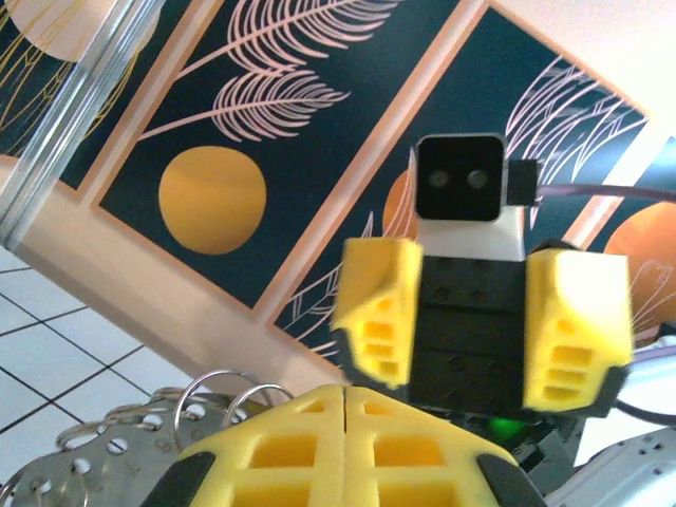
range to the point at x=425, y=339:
7.3 inches
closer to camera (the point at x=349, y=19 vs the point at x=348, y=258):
The point at x=348, y=258
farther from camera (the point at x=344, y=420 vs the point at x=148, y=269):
The point at x=148, y=269
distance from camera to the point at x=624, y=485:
13.7 inches
